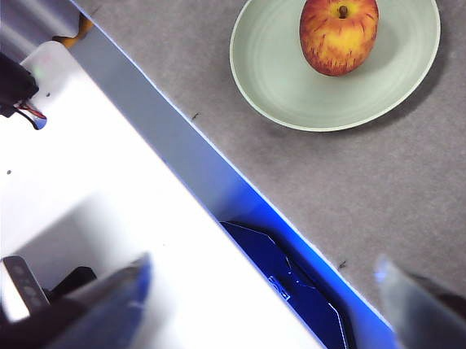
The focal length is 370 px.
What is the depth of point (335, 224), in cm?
33.1
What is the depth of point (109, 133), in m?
0.416
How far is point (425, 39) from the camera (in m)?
0.340
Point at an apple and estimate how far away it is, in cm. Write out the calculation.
Location: (337, 30)
Endpoints: (300, 38), (375, 38)
Size in pixels = 375 - 300 = 75 px
Actual size: about 6.6 cm
Depth = focal length * actual size / size in pixels = 370 * 6.6 / 75 = 32.6 cm
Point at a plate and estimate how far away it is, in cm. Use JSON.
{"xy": [303, 99], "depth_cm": 37.0}
